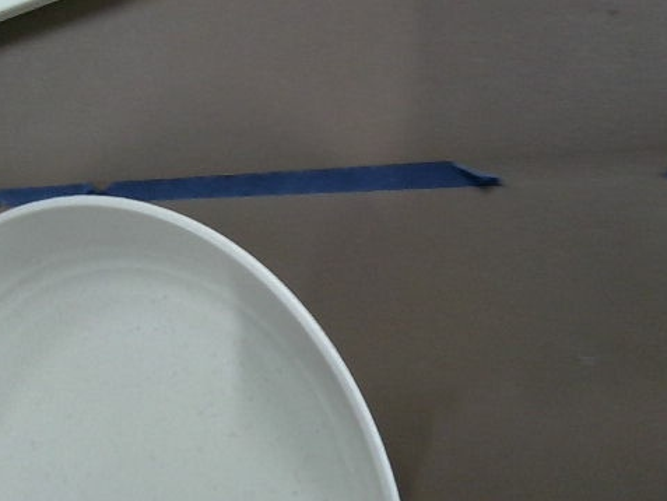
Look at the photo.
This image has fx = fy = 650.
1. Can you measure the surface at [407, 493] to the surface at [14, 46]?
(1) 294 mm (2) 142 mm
1
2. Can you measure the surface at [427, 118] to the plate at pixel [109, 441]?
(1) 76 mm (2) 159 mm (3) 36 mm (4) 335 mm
2
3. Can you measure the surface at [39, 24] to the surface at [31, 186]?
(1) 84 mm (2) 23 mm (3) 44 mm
1
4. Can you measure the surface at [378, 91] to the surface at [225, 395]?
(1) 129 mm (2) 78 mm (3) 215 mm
1
